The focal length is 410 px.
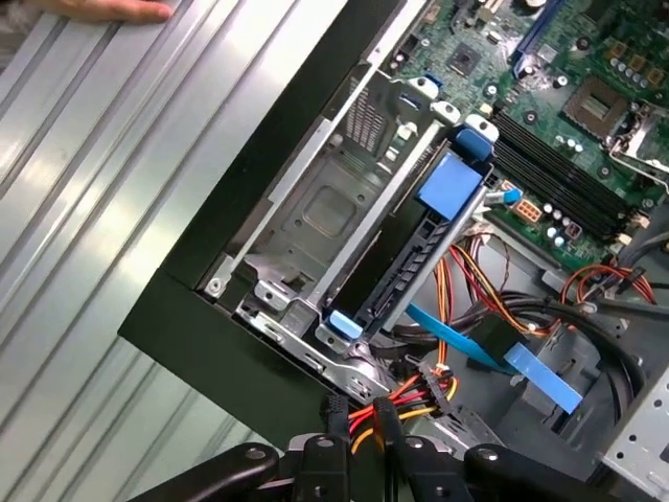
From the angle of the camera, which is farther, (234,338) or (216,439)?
(216,439)

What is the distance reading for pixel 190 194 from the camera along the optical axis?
35.7 cm

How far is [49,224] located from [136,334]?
0.246 m

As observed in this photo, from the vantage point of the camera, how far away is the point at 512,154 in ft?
1.081

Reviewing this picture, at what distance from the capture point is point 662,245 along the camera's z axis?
0.320 m

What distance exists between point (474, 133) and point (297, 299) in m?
0.112

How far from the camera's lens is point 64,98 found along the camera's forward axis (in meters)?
0.356

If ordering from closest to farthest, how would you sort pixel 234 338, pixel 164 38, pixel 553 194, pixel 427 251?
pixel 234 338
pixel 427 251
pixel 553 194
pixel 164 38

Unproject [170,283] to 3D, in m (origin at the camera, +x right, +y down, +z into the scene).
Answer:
(-0.072, 0.012, 0.181)

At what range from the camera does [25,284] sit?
358mm

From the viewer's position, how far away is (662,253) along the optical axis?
1.130 ft

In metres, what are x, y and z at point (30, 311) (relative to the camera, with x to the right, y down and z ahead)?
(-0.266, 0.048, 0.359)

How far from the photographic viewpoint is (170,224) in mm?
358

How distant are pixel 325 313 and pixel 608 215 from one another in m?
0.269

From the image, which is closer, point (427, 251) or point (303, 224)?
point (427, 251)

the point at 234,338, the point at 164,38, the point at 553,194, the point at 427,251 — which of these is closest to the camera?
the point at 234,338

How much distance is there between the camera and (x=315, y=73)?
0.180 metres

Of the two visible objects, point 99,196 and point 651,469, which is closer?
point 651,469

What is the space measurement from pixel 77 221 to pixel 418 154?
1.013ft

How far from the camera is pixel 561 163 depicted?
329 mm

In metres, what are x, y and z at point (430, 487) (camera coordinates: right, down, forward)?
(0.020, 0.048, 0.086)

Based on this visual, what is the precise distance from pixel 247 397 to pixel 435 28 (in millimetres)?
316

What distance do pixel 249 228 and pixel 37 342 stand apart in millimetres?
295
